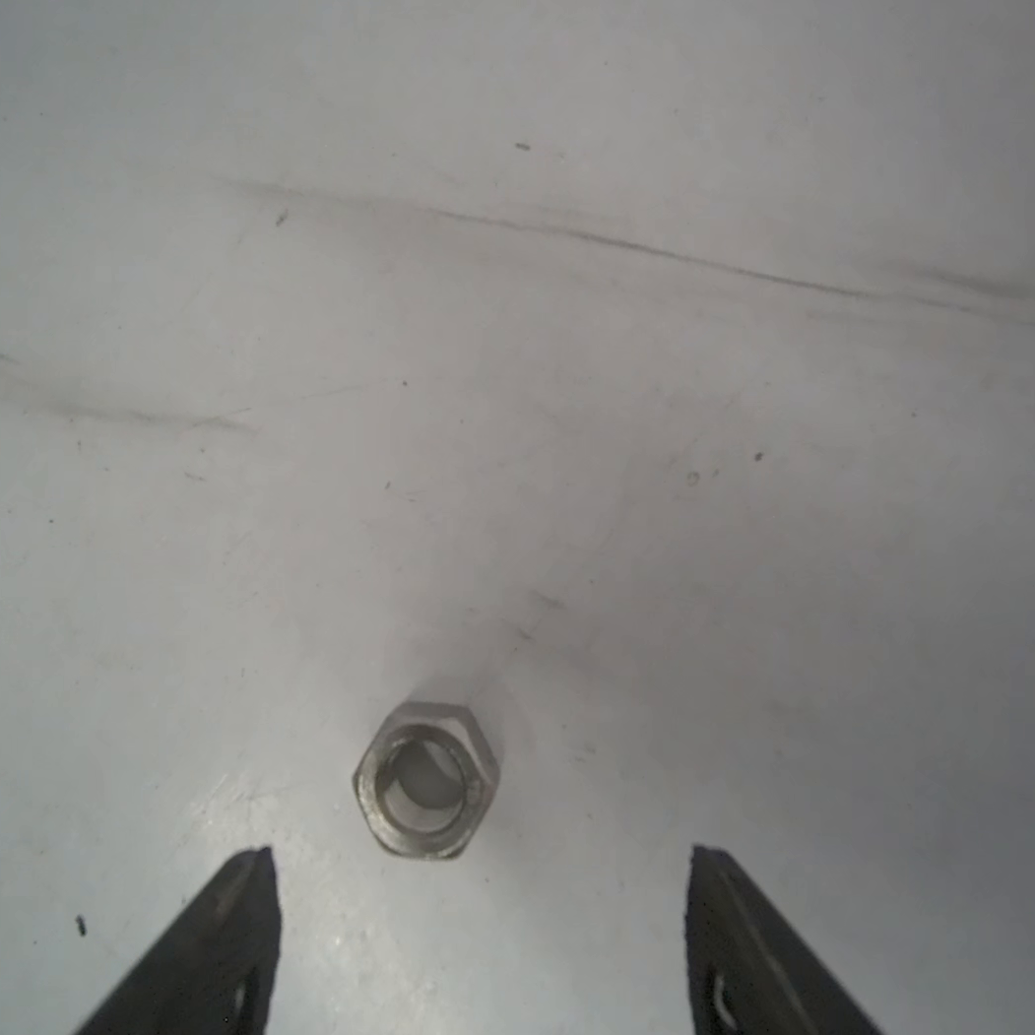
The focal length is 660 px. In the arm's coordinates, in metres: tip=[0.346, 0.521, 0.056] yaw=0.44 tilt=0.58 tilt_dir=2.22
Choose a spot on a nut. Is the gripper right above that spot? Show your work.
Nut: pixel (429, 766)
Going straight down, the gripper lands at: (515, 813)
Offset right in the image ≈ -0.016 m
Offset up in the image ≈ 0.008 m
Image right, in the arm's axes = (cos(yaw), sin(yaw)) = (cos(0.44), sin(0.44)) = (0.905, 0.426)
Image up, in the arm's axes = (-sin(yaw), cos(yaw)) = (-0.426, 0.905)
Move = offset right · image right + offset up · image up = -0.016 · (0.905, 0.426) + 0.008 · (-0.426, 0.905) = (-0.018, 0.000) m
Goal = tip + move = (0.346, 0.521) + (-0.018, 0.000) = (0.328, 0.521) m
Distance to move = √((-0.018)² + 0.000²) = 0.018 m
Lined up (within 0.02 m)? 0.018 < 0.02, so yes
